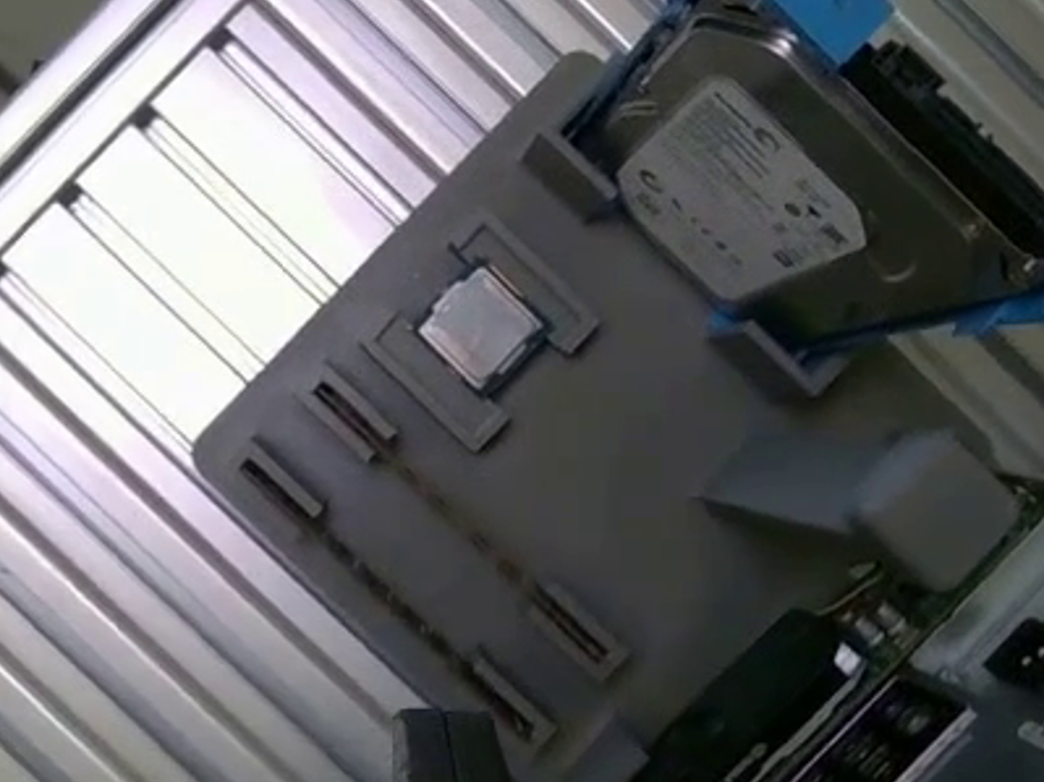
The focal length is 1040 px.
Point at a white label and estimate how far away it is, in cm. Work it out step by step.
Position in the image: (726, 192)
Endpoints: (663, 128), (805, 270)
Apparent size = √((805 - 663)² + (270 - 128)²) = 201 px
Real size ≈ 5.8 cm
Distance from the camera = focal length × real size / apparent size = 1040 × 5.8 / 201 = 30.0 cm
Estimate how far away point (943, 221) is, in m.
0.231
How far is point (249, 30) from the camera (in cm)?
37.5
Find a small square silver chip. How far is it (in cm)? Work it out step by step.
Position in the image: (482, 328)
Endpoints: (445, 292), (517, 364)
Apparent size = √((517 - 445)² + (364 - 292)²) = 102 px
Real size ≈ 3.5 cm
Distance from the camera = focal length × real size / apparent size = 1040 × 3.5 / 102 = 35.7 cm
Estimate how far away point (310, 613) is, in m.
0.376
